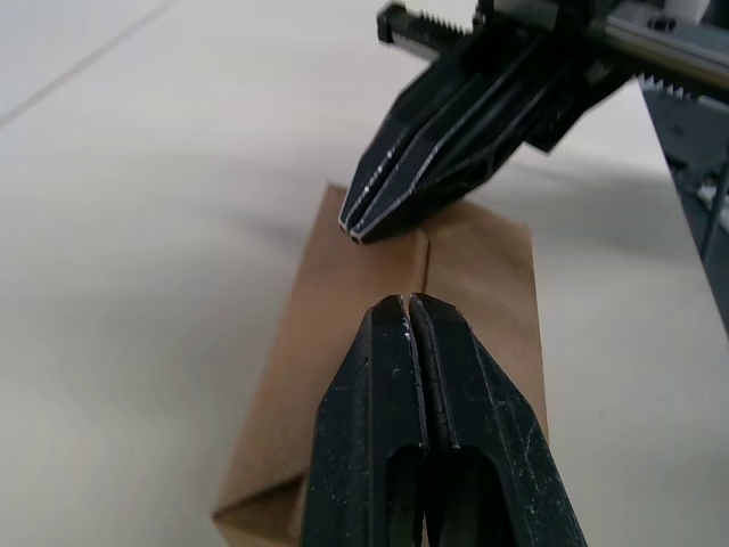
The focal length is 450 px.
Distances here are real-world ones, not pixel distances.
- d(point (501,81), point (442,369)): 0.08 m.
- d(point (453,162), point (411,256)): 0.03 m.
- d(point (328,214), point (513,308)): 0.06 m.
